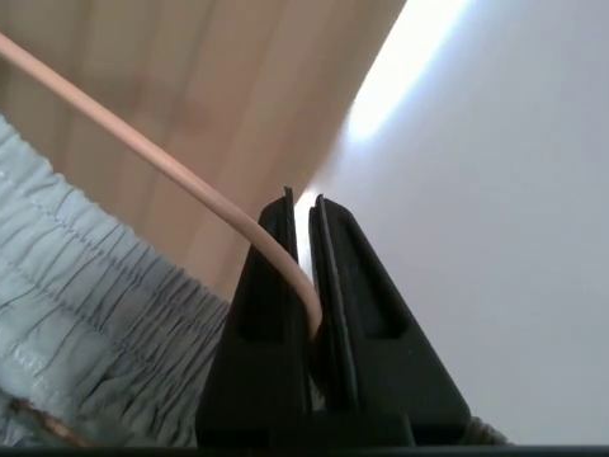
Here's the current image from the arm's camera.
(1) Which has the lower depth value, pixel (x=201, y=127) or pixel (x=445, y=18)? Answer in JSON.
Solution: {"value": "pixel (x=445, y=18)"}
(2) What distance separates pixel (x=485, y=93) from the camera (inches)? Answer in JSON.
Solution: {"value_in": 29.2}
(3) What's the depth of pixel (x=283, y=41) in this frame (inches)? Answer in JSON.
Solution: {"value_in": 29.3}
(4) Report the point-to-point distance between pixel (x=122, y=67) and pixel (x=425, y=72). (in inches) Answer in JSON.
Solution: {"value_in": 20.9}
